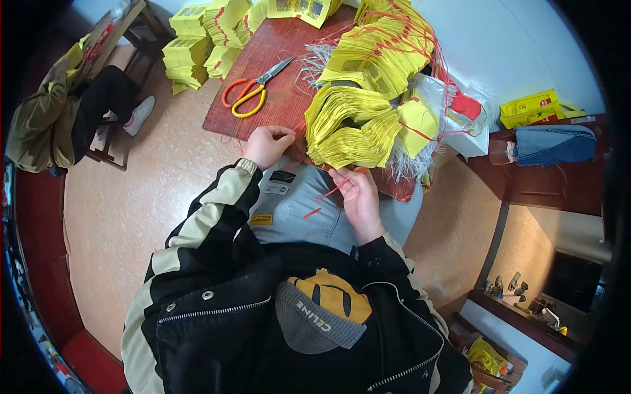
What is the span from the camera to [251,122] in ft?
1.501

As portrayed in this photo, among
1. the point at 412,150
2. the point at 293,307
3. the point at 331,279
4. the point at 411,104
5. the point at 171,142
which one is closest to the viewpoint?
the point at 293,307

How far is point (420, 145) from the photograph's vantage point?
490mm

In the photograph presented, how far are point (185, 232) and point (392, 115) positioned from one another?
1.522 ft

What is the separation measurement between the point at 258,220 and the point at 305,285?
23.3cm

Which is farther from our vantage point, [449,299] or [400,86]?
[449,299]

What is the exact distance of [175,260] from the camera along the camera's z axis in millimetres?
259

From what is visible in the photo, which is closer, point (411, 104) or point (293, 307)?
point (293, 307)

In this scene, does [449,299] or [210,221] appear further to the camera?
[449,299]

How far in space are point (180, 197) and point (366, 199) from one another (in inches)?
35.21

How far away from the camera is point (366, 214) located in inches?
15.52

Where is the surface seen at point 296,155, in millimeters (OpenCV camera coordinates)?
(-33, -104, 479)

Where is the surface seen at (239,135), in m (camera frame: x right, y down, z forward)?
(-0.173, -0.157, 0.459)

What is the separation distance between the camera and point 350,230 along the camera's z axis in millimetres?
485

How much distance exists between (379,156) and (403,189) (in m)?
0.191

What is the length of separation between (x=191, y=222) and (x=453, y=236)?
134.6 cm

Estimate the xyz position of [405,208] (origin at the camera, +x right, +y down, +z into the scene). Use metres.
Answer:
(0.269, 0.028, 0.519)

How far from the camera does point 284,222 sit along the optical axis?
452 mm

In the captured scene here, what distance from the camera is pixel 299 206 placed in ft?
1.543

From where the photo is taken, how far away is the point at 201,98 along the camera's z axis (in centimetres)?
84.1

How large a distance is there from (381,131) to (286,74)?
11.67 inches

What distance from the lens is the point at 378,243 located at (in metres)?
0.392

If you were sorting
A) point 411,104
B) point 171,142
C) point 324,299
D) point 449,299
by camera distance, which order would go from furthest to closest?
point 449,299 → point 171,142 → point 411,104 → point 324,299
